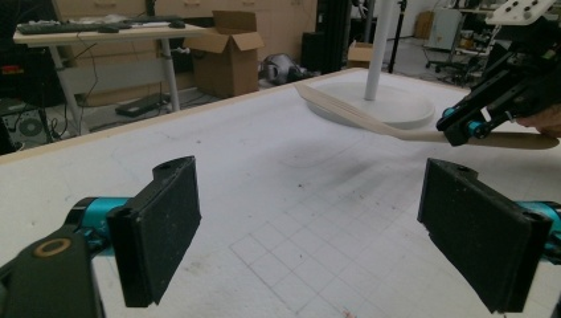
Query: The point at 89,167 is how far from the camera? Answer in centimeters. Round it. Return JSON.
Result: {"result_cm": 31}
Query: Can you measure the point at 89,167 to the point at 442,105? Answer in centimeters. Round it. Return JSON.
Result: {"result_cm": 55}
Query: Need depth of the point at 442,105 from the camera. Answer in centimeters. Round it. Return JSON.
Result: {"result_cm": 51}
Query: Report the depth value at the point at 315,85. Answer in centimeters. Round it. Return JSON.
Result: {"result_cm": 60}
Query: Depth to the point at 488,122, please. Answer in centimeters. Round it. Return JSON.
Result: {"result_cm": 29}
